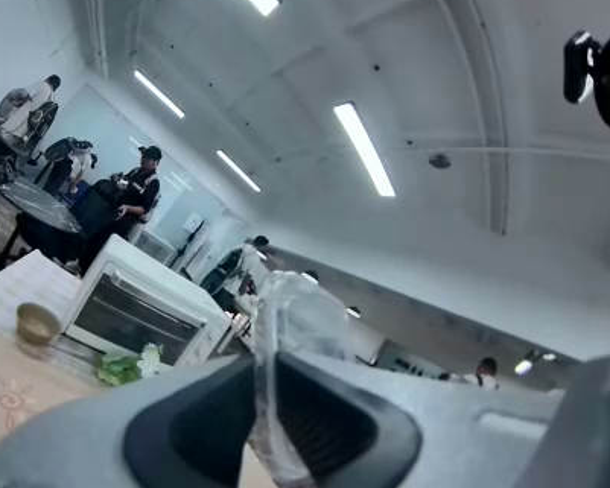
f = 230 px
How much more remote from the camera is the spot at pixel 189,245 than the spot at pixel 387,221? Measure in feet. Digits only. 2.5
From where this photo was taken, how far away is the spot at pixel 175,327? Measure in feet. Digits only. 1.8
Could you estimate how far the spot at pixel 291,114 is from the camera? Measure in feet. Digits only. 11.8
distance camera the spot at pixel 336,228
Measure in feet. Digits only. 15.4
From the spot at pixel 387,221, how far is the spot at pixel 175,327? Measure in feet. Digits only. 13.4
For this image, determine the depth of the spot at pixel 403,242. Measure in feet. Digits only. 12.2
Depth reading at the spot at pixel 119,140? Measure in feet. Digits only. 11.4
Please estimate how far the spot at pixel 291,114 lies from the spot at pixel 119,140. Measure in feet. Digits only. 11.6
